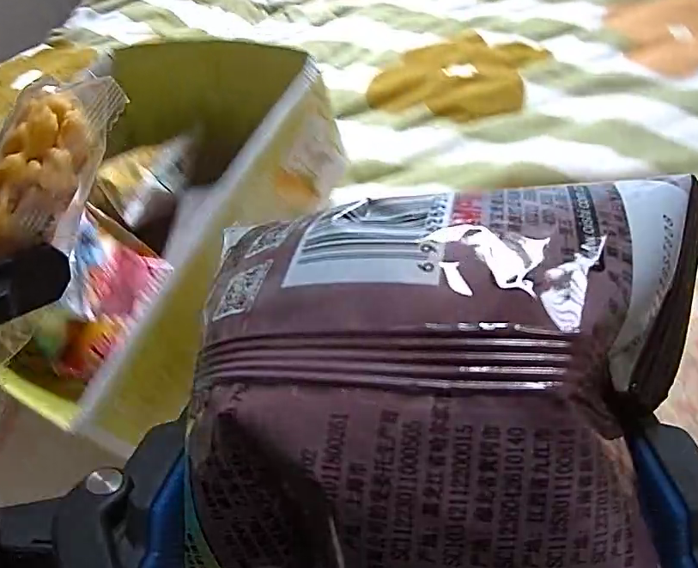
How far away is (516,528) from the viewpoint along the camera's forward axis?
0.07 metres

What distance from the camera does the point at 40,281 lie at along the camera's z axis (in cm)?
14.0

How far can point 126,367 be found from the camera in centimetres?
26.7

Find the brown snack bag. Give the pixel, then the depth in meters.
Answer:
[446,389], 0.073 meters

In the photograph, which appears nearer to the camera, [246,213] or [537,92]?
[246,213]

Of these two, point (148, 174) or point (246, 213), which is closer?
point (246, 213)

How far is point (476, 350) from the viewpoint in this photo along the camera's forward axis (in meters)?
0.07

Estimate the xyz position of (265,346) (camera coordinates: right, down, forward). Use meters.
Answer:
(-0.014, 0.010, 0.085)

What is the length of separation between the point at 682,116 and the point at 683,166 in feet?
0.35

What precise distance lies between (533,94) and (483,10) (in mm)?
280

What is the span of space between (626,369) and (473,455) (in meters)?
0.03

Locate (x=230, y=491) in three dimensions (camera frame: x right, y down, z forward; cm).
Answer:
(-2.0, 3.4, 8.1)

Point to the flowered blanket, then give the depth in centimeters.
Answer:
[585,61], 72.5 centimeters

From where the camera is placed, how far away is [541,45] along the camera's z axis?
0.77m

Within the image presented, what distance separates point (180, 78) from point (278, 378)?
0.45m

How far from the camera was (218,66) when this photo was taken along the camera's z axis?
428mm

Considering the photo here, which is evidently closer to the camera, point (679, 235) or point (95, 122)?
point (679, 235)

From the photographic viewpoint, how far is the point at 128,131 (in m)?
0.50

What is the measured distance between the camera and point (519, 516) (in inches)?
2.68
